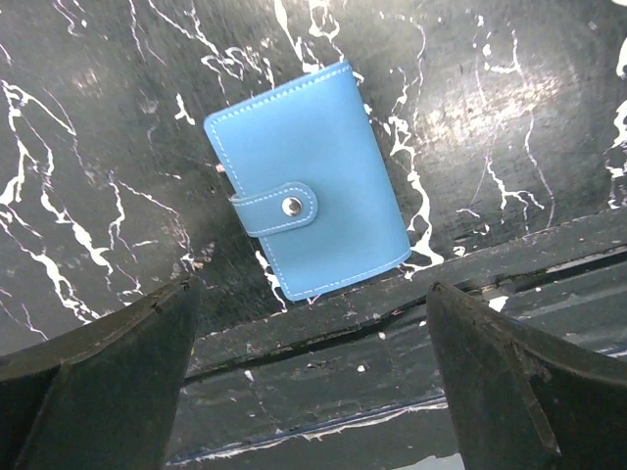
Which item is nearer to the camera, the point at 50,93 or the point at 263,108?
the point at 263,108

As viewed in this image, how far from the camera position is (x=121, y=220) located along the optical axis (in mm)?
247

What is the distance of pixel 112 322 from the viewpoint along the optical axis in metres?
0.10

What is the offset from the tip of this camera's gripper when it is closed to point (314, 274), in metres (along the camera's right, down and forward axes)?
(0.002, 0.002, 0.074)

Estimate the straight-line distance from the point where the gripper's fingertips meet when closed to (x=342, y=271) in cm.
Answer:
7.5

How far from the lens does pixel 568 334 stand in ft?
0.87

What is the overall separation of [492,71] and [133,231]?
0.698 ft

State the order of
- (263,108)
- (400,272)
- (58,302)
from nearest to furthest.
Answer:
(263,108), (400,272), (58,302)

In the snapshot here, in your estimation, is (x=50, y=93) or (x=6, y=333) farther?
(x=6, y=333)

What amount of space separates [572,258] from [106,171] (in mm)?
271

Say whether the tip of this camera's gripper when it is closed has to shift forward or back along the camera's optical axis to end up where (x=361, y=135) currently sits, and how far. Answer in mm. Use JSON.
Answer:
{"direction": "forward", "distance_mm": 50}

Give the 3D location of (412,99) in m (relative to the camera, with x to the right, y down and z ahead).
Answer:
(0.050, -0.068, 0.212)

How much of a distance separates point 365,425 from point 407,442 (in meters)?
0.03

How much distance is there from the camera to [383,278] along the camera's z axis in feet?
0.83

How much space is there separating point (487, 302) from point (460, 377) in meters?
0.16

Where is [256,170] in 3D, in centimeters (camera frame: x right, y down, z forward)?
(-2.7, -3.1, 20.3)

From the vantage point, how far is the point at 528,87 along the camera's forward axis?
20.7 centimetres

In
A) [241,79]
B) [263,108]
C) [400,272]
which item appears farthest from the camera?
[400,272]

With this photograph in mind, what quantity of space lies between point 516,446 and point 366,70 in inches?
6.92

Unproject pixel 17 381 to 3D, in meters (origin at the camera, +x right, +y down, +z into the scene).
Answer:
(-0.043, 0.021, 0.062)

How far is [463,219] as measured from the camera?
0.773 ft

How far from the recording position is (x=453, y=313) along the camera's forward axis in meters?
0.12

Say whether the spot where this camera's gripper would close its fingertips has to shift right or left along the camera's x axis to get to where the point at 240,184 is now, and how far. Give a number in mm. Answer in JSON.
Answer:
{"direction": "left", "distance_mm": 34}

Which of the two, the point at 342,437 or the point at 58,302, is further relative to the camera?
the point at 342,437

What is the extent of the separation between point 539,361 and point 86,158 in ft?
0.78

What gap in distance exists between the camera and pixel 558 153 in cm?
21.8

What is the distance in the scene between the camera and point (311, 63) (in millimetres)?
208
